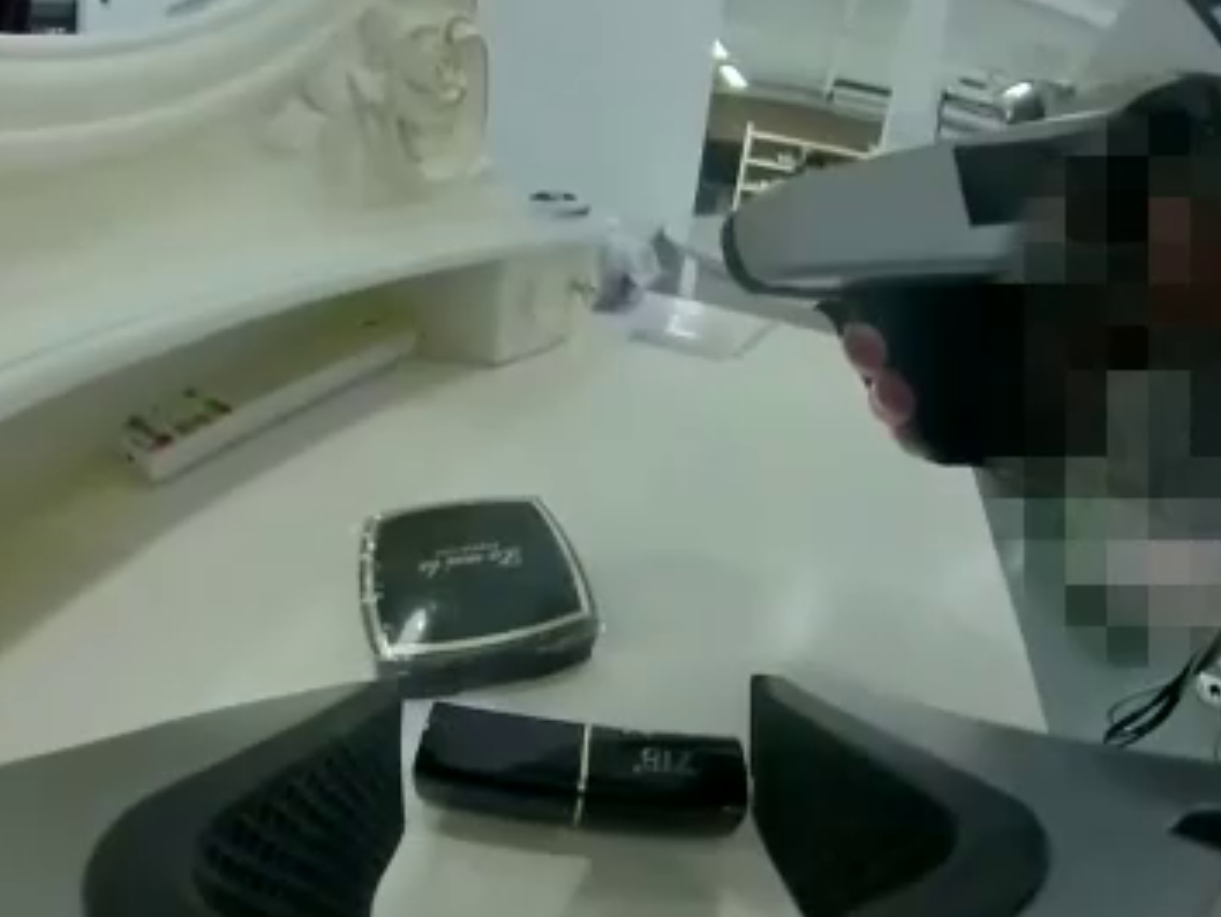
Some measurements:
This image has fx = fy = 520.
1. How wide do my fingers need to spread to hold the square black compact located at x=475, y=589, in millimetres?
Roughly 66 millimetres
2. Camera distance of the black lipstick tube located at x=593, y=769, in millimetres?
Roughly 104 millimetres
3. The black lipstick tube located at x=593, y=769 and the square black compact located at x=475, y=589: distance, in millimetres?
Roughly 62 millimetres
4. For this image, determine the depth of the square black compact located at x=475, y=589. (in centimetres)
Roughly 14.7 centimetres
